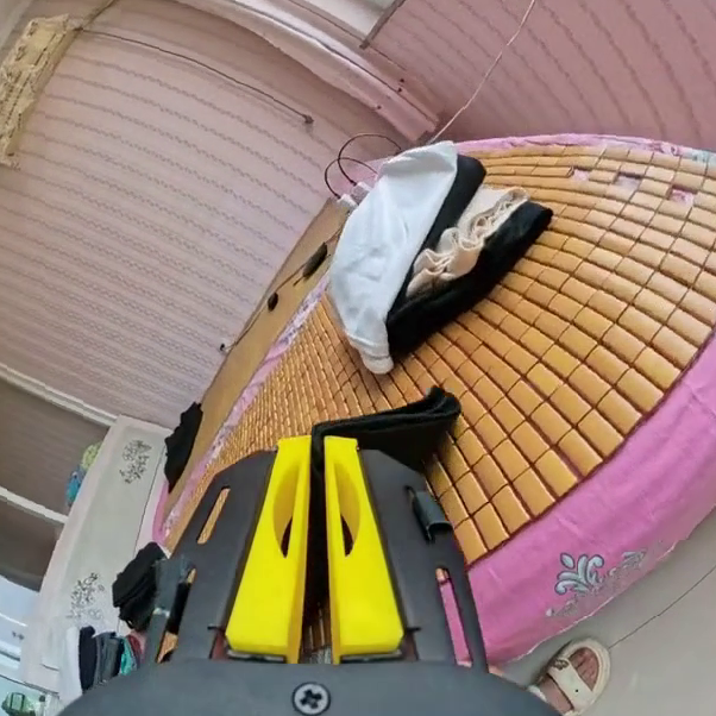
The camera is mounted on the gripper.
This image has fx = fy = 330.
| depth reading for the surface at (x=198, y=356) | 222 cm |
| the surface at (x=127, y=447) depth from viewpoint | 199 cm |
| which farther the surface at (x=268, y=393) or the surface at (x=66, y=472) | the surface at (x=66, y=472) |
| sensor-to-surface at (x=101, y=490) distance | 161 cm |
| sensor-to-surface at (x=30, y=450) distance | 184 cm |
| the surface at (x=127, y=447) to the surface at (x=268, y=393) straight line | 174 cm |
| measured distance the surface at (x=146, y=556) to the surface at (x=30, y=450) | 207 cm |
